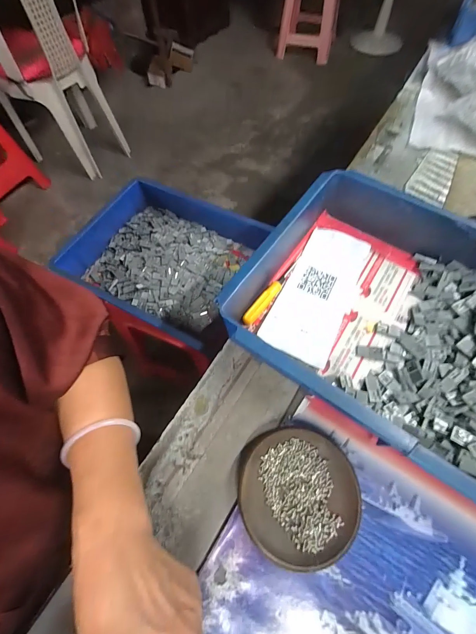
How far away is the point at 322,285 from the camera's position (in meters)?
0.385

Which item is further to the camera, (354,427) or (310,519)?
(354,427)

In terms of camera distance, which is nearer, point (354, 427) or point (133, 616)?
point (133, 616)

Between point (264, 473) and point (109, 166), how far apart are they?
171.0 centimetres

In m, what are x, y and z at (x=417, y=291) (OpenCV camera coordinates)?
(0.239, -0.034, 0.377)

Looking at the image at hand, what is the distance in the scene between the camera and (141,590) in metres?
0.185

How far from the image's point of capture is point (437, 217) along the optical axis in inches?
14.14

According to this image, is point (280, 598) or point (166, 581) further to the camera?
point (280, 598)

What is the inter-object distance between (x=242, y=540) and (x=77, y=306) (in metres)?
0.276

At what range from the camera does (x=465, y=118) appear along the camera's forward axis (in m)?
0.526

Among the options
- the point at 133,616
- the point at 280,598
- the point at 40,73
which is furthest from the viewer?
the point at 40,73

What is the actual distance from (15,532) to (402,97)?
88.3cm

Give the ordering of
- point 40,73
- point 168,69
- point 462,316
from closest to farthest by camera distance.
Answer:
point 462,316 < point 40,73 < point 168,69

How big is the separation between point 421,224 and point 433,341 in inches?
6.33

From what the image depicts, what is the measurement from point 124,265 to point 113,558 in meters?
0.506

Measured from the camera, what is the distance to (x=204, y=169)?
4.929ft

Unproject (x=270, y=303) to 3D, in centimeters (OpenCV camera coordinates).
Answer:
(4.3, -1.8, 36.9)

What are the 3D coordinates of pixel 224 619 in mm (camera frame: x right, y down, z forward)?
(-11, 258, 241)

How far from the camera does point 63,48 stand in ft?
3.687

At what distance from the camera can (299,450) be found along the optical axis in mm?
290

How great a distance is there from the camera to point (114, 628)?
0.171 metres

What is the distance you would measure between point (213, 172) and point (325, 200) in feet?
4.145

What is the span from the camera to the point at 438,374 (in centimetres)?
31.1
